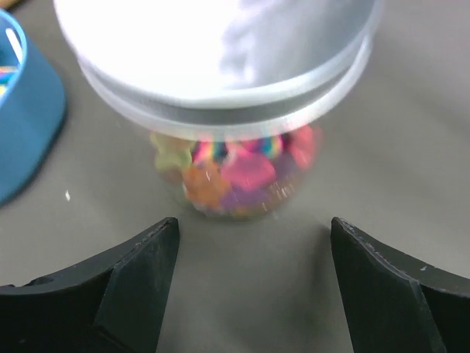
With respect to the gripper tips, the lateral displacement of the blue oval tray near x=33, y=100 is 10.6cm left.
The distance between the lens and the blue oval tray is 14.4cm.
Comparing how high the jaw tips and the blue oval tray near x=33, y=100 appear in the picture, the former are lower.
